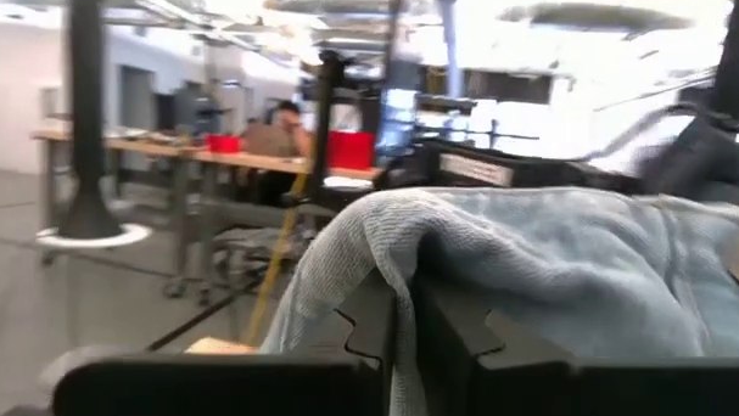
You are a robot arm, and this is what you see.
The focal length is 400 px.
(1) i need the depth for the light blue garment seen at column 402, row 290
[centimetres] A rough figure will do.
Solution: 9 cm
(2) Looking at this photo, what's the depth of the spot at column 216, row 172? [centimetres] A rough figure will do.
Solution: 266 cm
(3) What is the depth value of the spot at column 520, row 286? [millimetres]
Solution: 95 mm
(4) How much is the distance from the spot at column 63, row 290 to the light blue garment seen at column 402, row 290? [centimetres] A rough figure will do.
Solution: 325 cm
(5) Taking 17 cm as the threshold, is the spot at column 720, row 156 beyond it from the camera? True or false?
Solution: true
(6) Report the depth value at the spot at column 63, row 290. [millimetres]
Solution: 2576 mm
